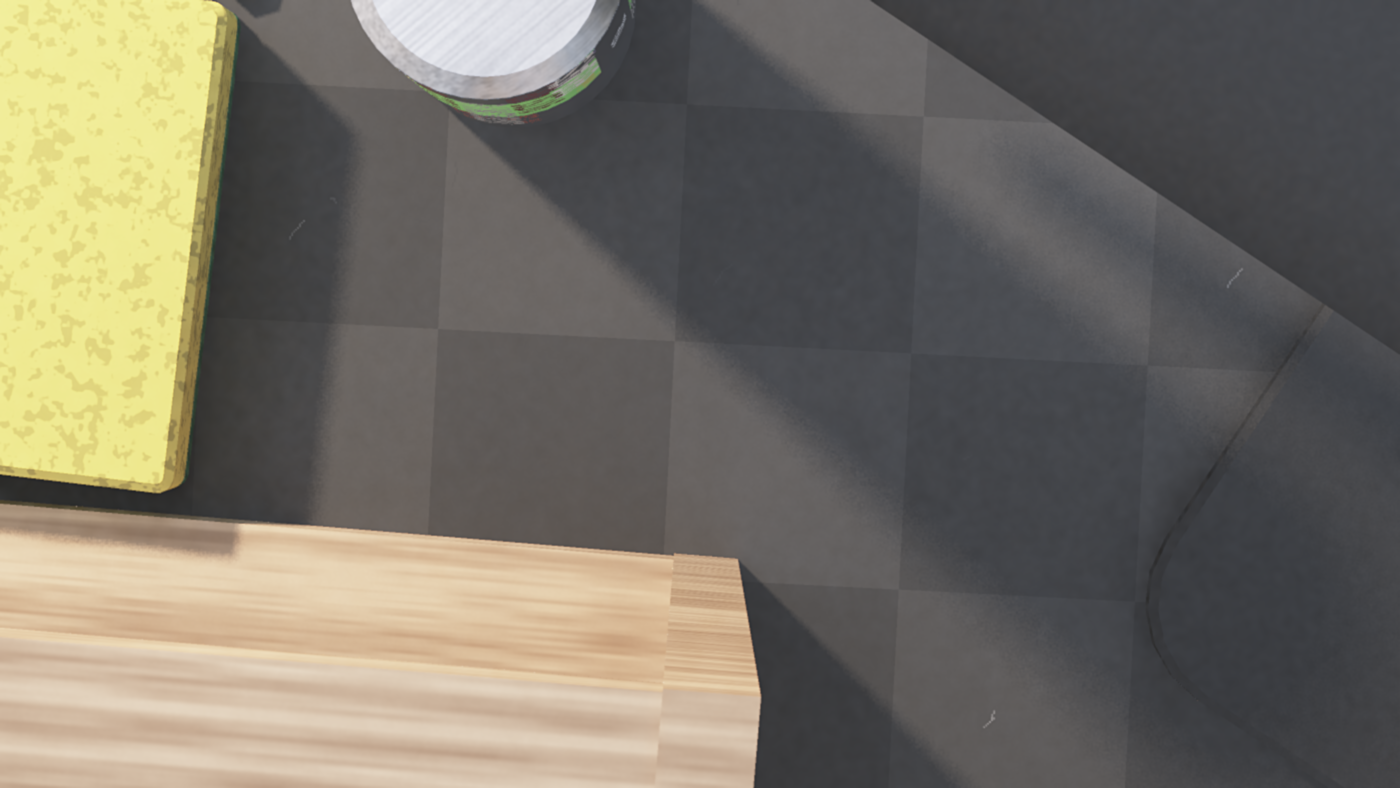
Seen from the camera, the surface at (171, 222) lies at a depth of 0.87 meters.
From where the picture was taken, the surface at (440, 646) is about 0.89 meters away.
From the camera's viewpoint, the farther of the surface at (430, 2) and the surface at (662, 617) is the surface at (662, 617).
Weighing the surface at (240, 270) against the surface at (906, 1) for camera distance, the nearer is the surface at (906, 1).
